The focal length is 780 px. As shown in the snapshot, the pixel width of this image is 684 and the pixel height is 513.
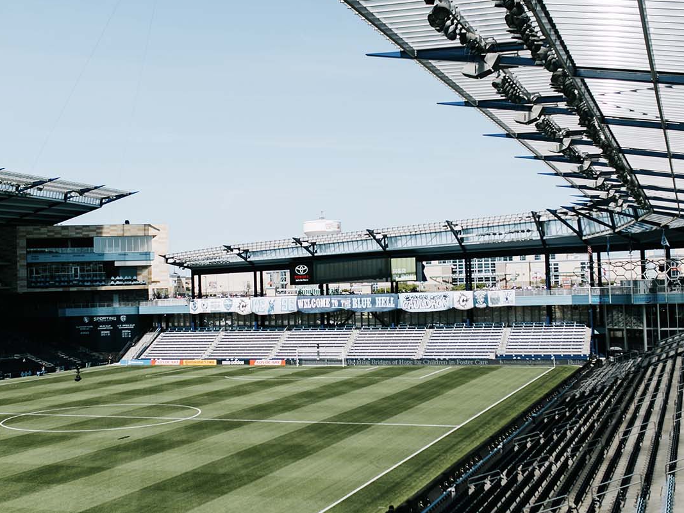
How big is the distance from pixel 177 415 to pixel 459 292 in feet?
115

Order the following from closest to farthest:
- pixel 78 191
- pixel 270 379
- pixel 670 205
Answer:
pixel 670 205
pixel 270 379
pixel 78 191

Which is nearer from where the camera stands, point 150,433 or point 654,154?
point 654,154

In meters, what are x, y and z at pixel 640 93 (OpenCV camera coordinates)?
(8.12, -4.45, 21.57)

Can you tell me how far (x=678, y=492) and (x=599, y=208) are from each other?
32018 mm

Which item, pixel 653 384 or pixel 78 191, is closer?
pixel 653 384

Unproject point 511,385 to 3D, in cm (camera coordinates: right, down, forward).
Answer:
(1085, 822, 5026)

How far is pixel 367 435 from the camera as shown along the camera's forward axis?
34.9 meters

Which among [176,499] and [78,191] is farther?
[78,191]

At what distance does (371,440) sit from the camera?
33593 millimetres

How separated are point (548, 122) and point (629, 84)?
19.9ft

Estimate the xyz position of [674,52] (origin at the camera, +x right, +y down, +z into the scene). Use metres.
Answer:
(7.51, -4.62, 17.91)

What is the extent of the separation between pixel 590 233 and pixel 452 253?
1507 centimetres

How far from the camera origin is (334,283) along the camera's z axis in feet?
259

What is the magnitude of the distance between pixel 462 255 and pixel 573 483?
53.6 meters

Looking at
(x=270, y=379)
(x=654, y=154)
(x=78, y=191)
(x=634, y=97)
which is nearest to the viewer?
(x=634, y=97)

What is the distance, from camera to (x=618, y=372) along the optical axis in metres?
46.2

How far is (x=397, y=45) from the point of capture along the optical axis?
831 inches

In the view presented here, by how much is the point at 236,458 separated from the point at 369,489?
7.06m

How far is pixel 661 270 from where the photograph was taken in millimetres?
73583

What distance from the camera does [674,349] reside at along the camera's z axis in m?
48.8

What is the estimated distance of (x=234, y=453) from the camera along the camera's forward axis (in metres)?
31.7

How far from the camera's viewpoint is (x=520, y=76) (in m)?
23.0
